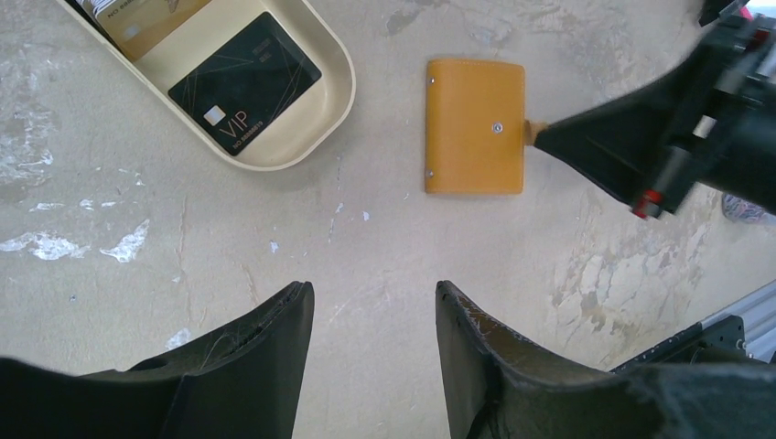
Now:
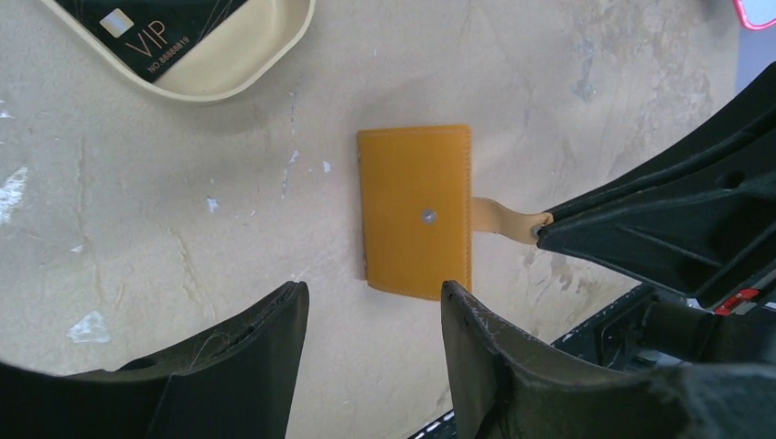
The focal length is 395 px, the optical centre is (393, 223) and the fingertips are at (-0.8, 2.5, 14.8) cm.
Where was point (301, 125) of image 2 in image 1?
[345, 183]
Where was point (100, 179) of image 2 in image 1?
[195, 227]
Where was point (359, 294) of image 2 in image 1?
[393, 326]
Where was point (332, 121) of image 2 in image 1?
[370, 178]
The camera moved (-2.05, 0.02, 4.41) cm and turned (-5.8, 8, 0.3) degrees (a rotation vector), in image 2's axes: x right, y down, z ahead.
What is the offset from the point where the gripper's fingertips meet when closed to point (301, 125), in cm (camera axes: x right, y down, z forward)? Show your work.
In image 1: (345, 183)
Lens distortion: small
Without the rotation = (345, 183) rotated by (5.8, -8, -0.3) degrees = (286, 141)
Disparity in y = 141 - 125 = 16 px
Pixels from centre = 141 - 223 = -82 px
Depth = (focal length · move down - pixels from centre · move ahead) / disparity = (395 · 0.02 - (-82) · 4.41) / 16 = (7.9 - (-361.62)) / 16 = 369.52 / 16 = 23.1 cm
Right of the camera = (x - centre x) · depth / focal length = (301 - 393) · 23.1 / 395 = -5.4 cm
Down from the camera = (y - centre y) · depth / focal length = (125 - 223) · 23.1 / 395 = -5.7 cm
Offset = (right, down, depth) - fingertips = (-5.4, -5.7, 23.1) - (-0.8, 2.5, 14.8) = (-4.6, -8.2, 8.3) cm
Would closing now pinch that exact spot? no
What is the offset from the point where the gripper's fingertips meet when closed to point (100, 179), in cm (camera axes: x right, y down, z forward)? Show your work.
In image 1: (195, 227)
Lens distortion: small, but the parallax is too slight for a reliable depth
Depth by eye ≈ 18.9 cm
Right of the camera ≈ -14.3 cm
Down from the camera ≈ -2.1 cm
Offset = (right, down, depth) - fingertips = (-14.3, -2.1, 18.9) - (-0.8, 2.5, 14.8) = (-13.5, -4.6, 4.1) cm
Would closing now pinch that exact spot? no
